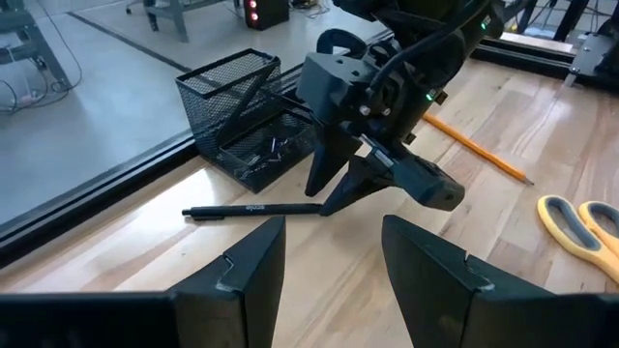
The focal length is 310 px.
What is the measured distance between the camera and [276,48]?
9.428 feet

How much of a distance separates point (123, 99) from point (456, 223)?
2513mm

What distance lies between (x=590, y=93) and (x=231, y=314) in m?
0.622

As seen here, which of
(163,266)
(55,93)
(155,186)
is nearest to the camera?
(163,266)

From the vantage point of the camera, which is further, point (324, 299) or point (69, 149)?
point (69, 149)

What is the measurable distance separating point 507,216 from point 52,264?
417mm

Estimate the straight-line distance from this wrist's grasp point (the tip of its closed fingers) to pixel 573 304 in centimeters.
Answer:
7.4

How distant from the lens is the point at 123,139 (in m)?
1.857

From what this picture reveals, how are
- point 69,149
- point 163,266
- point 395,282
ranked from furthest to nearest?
point 69,149, point 163,266, point 395,282

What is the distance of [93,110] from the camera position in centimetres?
212.0

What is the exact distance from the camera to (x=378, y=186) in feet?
0.886

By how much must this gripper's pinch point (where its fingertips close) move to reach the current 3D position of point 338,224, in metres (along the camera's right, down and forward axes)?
(0.016, 0.027, 0.187)

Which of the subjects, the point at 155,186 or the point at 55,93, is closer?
the point at 155,186

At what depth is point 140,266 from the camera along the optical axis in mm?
268

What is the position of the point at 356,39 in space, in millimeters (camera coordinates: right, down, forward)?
(80, -246, 558)

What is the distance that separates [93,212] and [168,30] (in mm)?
3596

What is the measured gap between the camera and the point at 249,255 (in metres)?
0.072

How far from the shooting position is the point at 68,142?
1846mm

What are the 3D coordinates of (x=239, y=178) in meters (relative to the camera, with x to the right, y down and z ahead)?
(-0.078, 0.002, 0.338)

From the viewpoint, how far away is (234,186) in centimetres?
33.9

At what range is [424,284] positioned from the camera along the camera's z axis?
7.7cm

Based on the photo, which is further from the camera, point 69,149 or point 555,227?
point 69,149

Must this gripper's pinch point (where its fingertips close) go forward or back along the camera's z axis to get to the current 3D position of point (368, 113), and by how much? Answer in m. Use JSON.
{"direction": "forward", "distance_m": 0.106}

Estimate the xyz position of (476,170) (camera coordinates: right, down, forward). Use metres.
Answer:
(0.184, -0.007, 0.349)

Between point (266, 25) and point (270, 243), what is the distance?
3.652 m

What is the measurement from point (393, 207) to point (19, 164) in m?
2.180

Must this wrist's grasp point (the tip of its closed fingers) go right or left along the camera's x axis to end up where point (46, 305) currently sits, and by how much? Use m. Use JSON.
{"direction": "left", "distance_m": 0.039}
